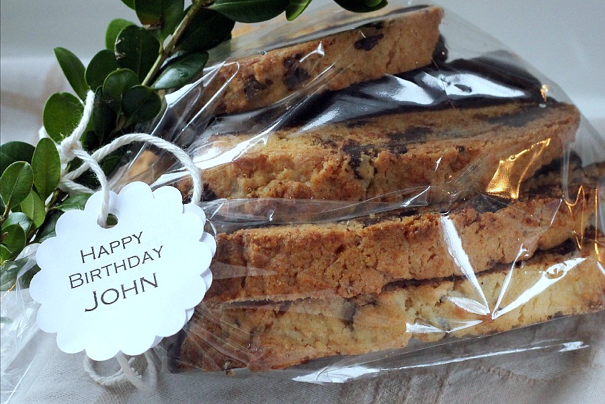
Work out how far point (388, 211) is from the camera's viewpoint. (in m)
Around 0.233 m.
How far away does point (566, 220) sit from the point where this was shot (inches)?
Around 9.5 in.
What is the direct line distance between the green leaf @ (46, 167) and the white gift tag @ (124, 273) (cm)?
Around 4.1 cm.
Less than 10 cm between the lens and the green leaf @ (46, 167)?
No.
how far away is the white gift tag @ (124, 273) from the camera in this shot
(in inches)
Around 8.5 in.
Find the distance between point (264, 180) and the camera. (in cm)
Around 23.6 cm.
